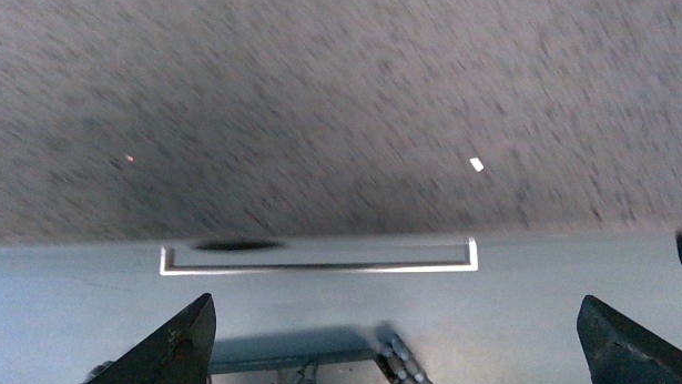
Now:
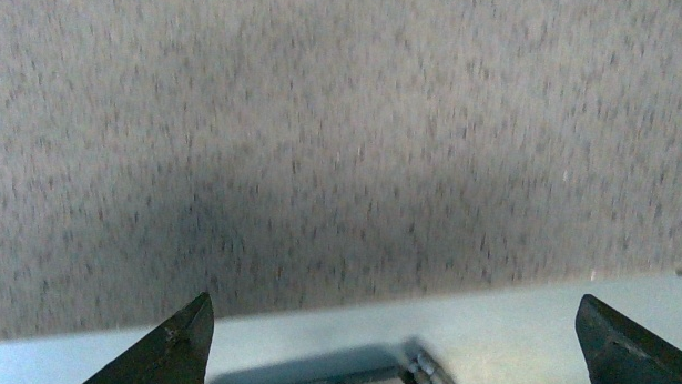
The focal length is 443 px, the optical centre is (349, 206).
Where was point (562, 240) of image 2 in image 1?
[677, 179]
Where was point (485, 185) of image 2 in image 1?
[597, 112]
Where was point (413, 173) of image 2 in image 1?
[518, 90]
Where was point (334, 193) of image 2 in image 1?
[427, 103]
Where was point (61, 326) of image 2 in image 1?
[78, 232]
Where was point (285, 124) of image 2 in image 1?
[374, 20]
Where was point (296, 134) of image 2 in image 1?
[386, 33]
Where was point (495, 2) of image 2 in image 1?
out of view
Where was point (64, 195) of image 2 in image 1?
[92, 76]
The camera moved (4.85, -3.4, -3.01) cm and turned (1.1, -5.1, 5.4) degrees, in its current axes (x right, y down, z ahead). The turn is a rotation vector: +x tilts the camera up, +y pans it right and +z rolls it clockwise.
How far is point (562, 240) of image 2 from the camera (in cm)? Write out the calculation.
Match in image 1: (677, 179)
Lens distortion: small
Corrected for the turn = (677, 179) rotated by (-1.1, 5.1, -5.4) degrees = (738, 151)
Parallax in x = 738 - 562 = 176 px
Pixels from centre = 738 - 349 = 389 px
Depth = (focal length · move right - pixels from centre · move ahead) / parallax = (443 · 4.85 - 389 · (-3.01)) / 176 = (2148.55 - (-1170.89)) / 176 = 3319.44 / 176 = 18.9 cm
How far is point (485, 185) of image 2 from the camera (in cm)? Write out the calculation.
Match in image 1: (597, 112)
Lens distortion: small
Corrected for the turn = (597, 112) rotated by (-1.1, 5.1, -5.4) degrees = (640, 90)
Parallax in x = 640 - 485 = 155 px
Pixels from centre = 640 - 349 = 291 px
Depth = (focal length · move right - pixels from centre · move ahead) / parallax = (443 · 4.85 - 291 · (-3.01)) / 155 = (2148.55 - (-875.91)) / 155 = 3024.46 / 155 = 19.5 cm
